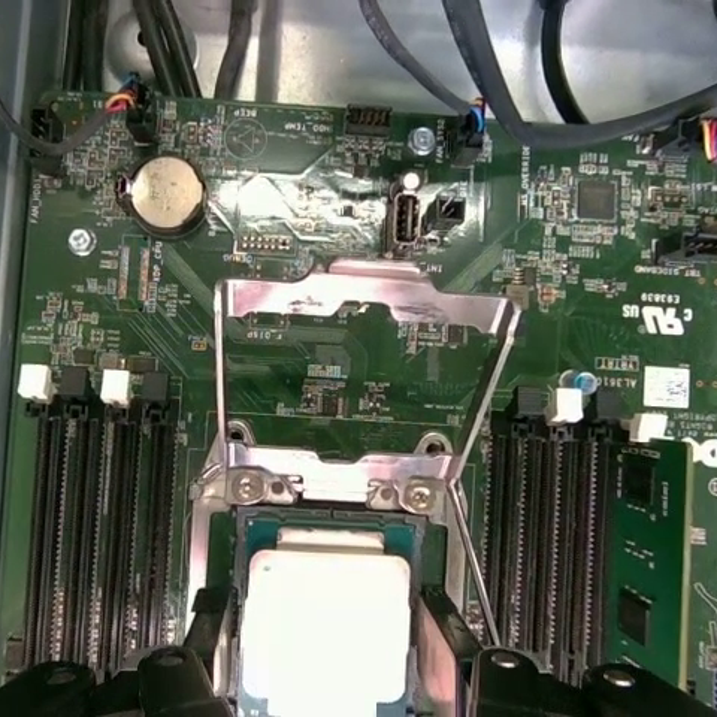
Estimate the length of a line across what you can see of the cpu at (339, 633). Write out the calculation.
True span ≈ 4.3 cm
Opposite edges: (241, 633), (410, 633)
Apparent span = 410 - 241 = 169 px
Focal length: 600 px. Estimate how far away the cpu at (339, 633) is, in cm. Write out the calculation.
Distance from the camera = focal length × true span / apparent span = 600 × 4.3 / 169 = 15.3 cm
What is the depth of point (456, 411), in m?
0.17
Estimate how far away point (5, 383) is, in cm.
16.1
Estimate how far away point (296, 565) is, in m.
0.15
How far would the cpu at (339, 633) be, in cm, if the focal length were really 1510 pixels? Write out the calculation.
Distance from the camera = focal length × true span / apparent span = 1510 × 4.3 / 169 = 38.4 cm
